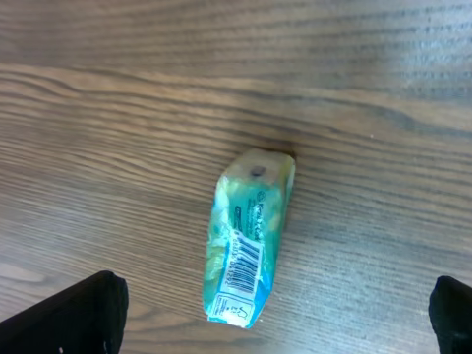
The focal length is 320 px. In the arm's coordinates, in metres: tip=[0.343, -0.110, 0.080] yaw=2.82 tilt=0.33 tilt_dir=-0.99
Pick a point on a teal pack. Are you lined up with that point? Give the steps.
Teal pack: pixel (253, 190)
Going straight down, the gripper lands at: (314, 201)
Offset right in the image ~ -0.018 m
Offset up in the image ~ 0.019 m
Image right, in the arm's axes = (cos(yaw), sin(yaw)) = (cos(2.82), sin(2.82)) = (-0.949, 0.316)
Image up, in the arm's axes = (-sin(yaw), cos(yaw)) = (-0.316, -0.949)
Move = offset right * image right + offset up * image up = -0.018 * (-0.949, 0.316) + 0.019 * (-0.316, -0.949) = (0.011, -0.024) m
Goal = tip + move = (0.343, -0.110) + (0.011, -0.024) = (0.354, -0.134) m
Length of the move = sqrt(0.011**2 + (-0.024)**2) = 0.026 m
Lined up (within 0.02 m)? 0.026 >= 0.02, so no
